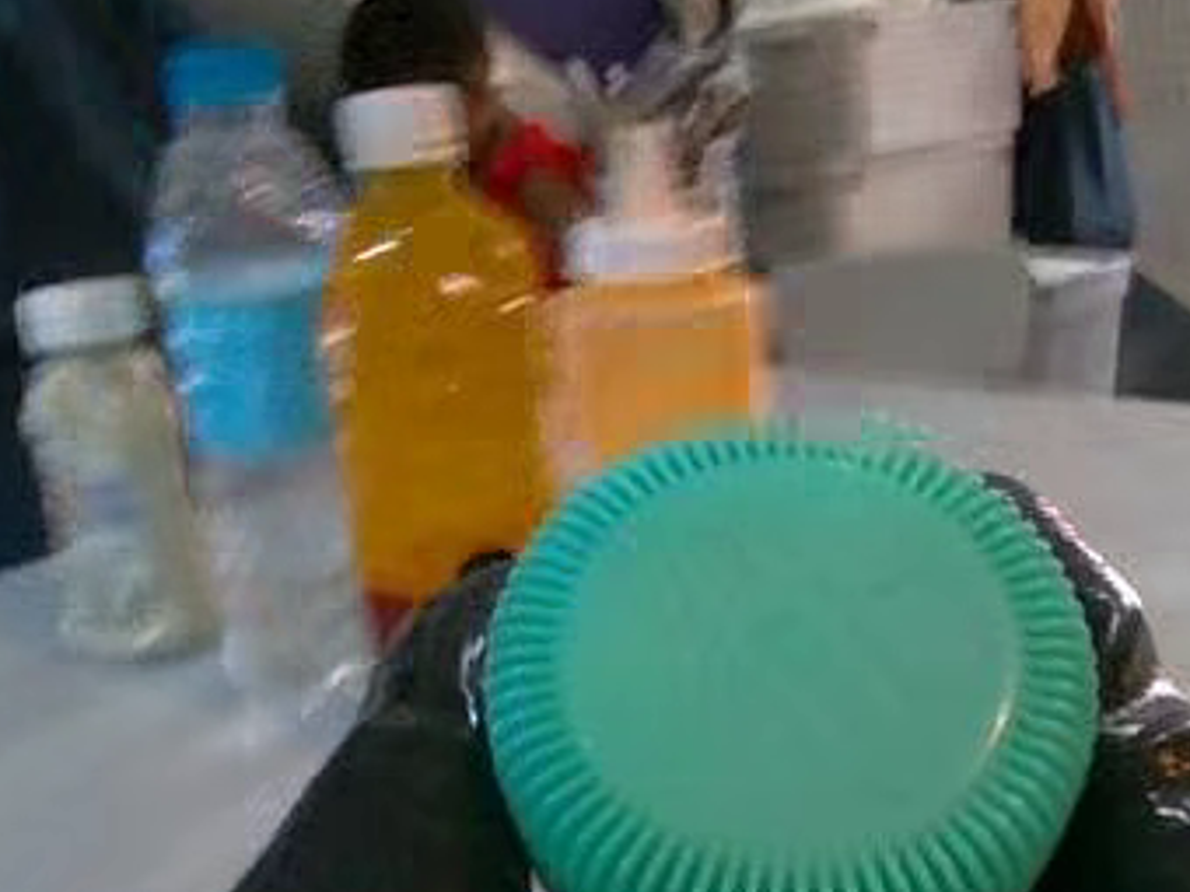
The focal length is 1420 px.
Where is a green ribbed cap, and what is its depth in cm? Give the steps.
Pixel: (789, 722)
Opposite edges: (488, 736), (1093, 736)
Span in the image = 1093 - 488 = 605 px
Actual span ~ 3.1 cm
Depth = focal length * actual span / span in the image = 1420 * 3.1 / 605 = 7.3 cm
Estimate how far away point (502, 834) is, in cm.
7.2
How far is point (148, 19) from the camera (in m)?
0.932
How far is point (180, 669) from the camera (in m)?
0.519
